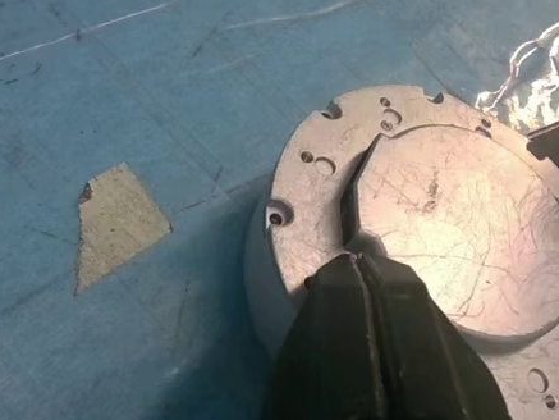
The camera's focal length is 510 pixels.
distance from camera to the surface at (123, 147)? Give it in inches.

around 5.6 in

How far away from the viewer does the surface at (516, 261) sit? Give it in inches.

around 4.5 in

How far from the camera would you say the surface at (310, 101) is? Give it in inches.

around 7.0 in

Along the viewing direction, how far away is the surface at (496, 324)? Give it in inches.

around 4.2 in

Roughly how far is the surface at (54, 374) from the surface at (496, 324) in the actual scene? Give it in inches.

around 3.8 in

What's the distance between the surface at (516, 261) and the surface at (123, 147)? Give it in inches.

around 4.2 in

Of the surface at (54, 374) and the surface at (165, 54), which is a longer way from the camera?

the surface at (165, 54)

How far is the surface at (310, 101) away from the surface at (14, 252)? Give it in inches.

around 4.1 in

